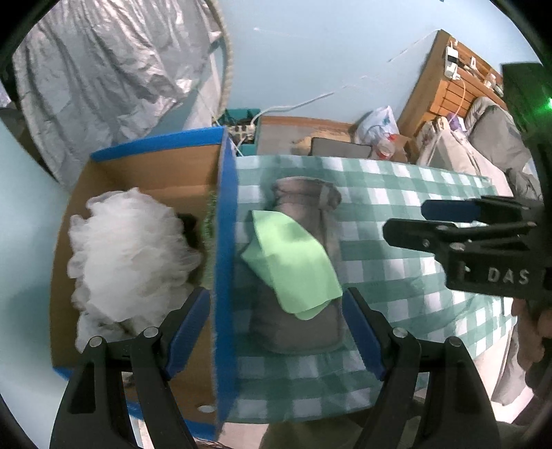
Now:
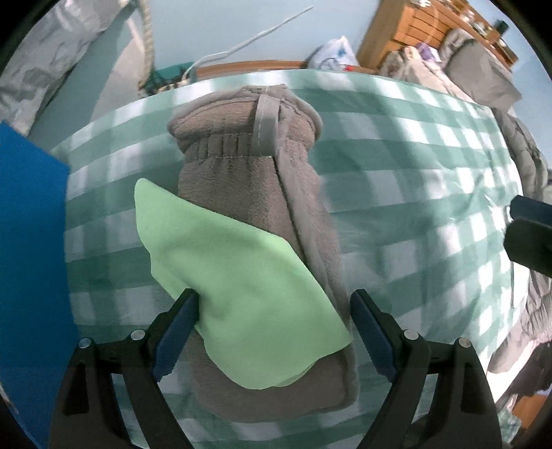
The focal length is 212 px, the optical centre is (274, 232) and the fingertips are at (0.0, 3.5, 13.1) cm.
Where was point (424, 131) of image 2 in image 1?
[419, 198]
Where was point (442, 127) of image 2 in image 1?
[433, 195]
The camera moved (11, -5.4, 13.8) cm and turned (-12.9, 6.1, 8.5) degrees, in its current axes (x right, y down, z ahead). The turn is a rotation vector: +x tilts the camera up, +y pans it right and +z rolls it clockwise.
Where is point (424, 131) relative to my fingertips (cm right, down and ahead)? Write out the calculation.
In image 1: (419, 198)
Lens distortion: too large to triangulate
Depth ≈ 16.7 cm
Right of the camera ≈ 16.2 cm
Down from the camera ≈ -11.0 cm
From the fingertips = (right, down, depth) − fingertips = (16.2, -11.0, 16.7) − (0.0, 3.5, 13.1) = (16.2, -14.5, 3.6) cm
Between the fingers? no
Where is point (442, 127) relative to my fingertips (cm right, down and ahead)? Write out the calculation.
In image 1: (433, 195)
Lens distortion: too large to triangulate
Depth ≈ 17.2 cm
Right of the camera ≈ 20.4 cm
Down from the camera ≈ -12.7 cm
From the fingertips = (right, down, depth) − fingertips = (20.4, -12.7, 17.2) − (0.0, 3.5, 13.1) = (20.4, -16.2, 4.1) cm
Between the fingers? no
